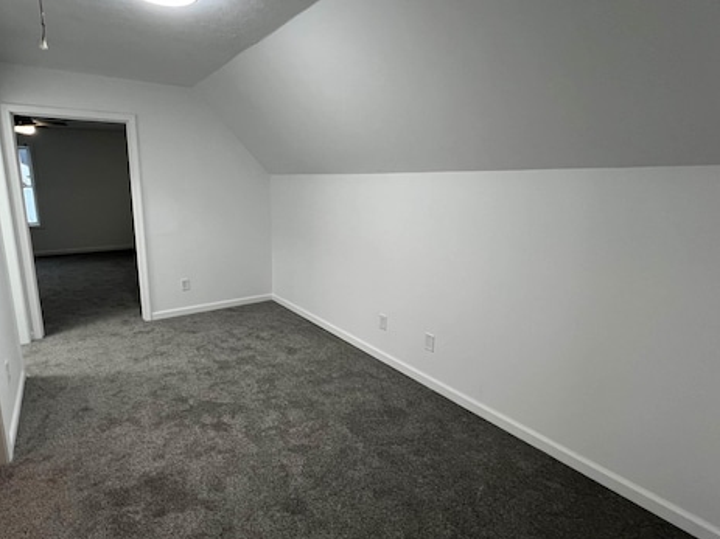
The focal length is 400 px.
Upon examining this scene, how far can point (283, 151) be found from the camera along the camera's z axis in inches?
146

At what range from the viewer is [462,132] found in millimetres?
2198

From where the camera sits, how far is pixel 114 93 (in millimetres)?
3300

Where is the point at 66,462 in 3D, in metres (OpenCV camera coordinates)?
(-1.50, 0.98, 1.94)

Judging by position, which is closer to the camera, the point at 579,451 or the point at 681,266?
the point at 681,266

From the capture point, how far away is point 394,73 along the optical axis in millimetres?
2112

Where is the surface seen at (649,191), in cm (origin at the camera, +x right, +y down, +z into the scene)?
(119, -33, 181)

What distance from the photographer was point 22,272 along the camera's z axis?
3.22 meters

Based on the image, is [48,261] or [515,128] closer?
[515,128]

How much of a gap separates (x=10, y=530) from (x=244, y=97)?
3079 millimetres

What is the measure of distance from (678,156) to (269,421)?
2.33 metres

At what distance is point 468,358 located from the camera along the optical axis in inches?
104

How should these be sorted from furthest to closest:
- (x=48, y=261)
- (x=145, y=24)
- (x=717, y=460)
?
(x=48, y=261), (x=145, y=24), (x=717, y=460)

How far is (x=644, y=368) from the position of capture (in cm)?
191

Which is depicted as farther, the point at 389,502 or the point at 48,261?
the point at 48,261

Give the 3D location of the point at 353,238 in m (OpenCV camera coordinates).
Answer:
(-0.07, -0.27, 3.41)

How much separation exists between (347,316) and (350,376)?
0.73 m

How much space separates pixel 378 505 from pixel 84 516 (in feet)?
4.17

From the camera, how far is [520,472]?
83.5 inches

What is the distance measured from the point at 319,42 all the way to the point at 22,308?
10.7ft

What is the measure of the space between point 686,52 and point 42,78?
13.3 ft

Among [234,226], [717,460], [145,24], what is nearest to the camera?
[717,460]

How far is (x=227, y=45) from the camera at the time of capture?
2546 mm
